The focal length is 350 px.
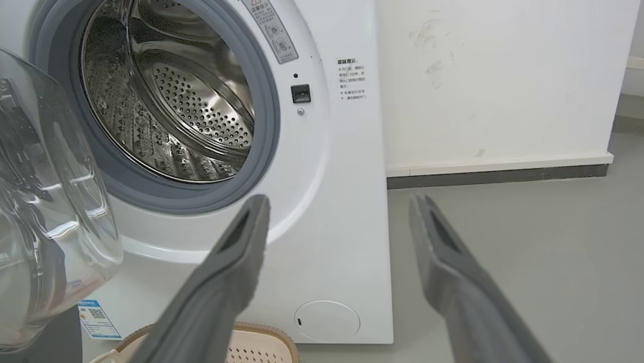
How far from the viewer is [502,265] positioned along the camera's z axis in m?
0.78

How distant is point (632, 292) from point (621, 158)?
633 mm

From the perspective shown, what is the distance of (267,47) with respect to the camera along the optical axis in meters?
0.41

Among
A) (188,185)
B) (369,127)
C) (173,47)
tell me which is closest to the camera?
(369,127)

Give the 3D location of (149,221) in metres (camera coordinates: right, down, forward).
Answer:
(-0.270, 0.062, 0.562)

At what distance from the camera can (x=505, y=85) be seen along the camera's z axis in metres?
0.94

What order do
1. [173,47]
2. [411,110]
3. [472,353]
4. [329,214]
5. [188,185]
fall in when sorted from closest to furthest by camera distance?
[472,353], [329,214], [188,185], [173,47], [411,110]

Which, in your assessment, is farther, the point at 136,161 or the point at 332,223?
the point at 136,161

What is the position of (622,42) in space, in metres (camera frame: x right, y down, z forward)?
(0.770, -0.356, 0.866)

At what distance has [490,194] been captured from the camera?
1.03 m

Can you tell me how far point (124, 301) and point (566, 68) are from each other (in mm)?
1155

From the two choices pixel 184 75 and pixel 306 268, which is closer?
pixel 306 268

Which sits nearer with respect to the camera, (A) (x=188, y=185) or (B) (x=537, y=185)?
(A) (x=188, y=185)

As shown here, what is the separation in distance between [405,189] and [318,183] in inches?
27.07

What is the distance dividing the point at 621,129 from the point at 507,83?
740 millimetres

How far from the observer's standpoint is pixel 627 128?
129.3 cm

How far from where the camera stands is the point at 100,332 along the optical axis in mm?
699

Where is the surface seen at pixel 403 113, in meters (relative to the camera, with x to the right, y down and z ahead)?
(0.233, -0.194, 1.012)

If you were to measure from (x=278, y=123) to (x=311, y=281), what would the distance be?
25.5 centimetres

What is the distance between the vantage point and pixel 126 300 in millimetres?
637

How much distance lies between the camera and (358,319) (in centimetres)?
59.5

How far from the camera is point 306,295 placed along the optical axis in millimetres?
578

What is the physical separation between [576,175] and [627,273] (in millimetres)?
406
